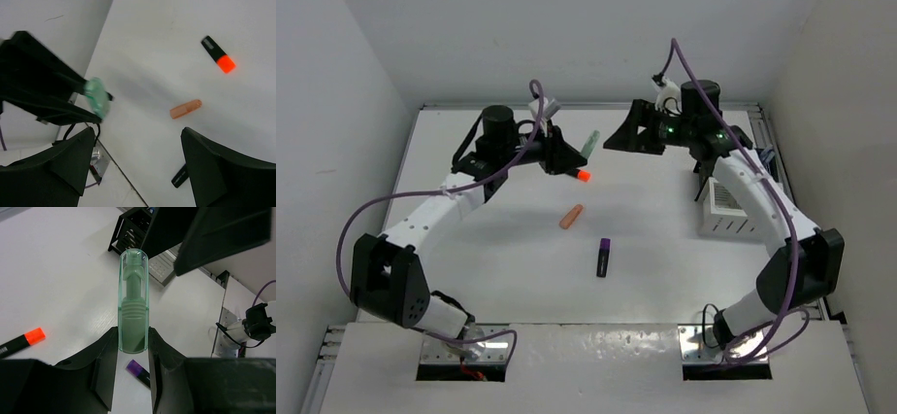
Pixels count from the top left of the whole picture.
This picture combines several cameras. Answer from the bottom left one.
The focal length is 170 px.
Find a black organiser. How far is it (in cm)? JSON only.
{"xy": [129, 233], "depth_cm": 46.0}
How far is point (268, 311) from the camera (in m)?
0.44
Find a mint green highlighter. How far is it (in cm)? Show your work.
Pixel: (133, 301)
Opposite edges: (133, 248), (133, 353)
Size in pixels = 353 - 248 = 105 px
True size ≈ 9.6 cm
Depth = focal length * true size / size in pixels = 170 * 9.6 / 105 = 15.5 cm
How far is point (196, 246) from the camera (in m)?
0.13
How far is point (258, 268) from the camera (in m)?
0.68
